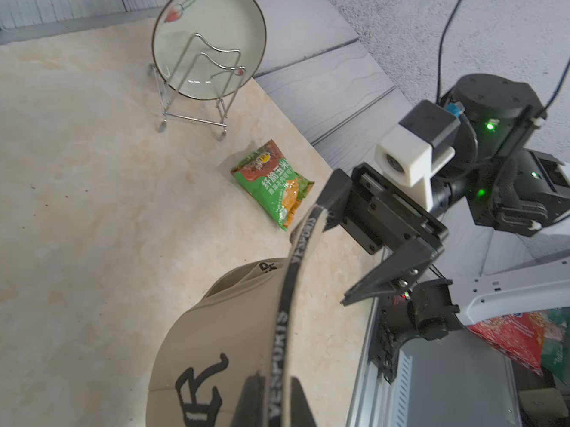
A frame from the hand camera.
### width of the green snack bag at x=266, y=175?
Probably around 8.9cm.

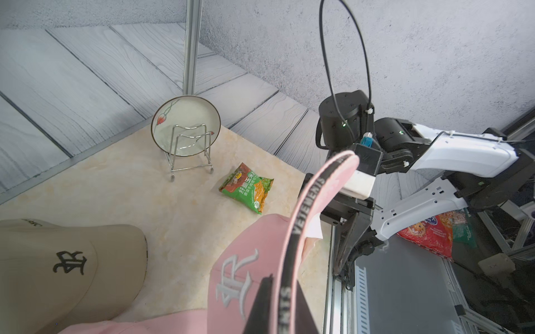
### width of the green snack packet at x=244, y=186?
Probably around 12.7cm.

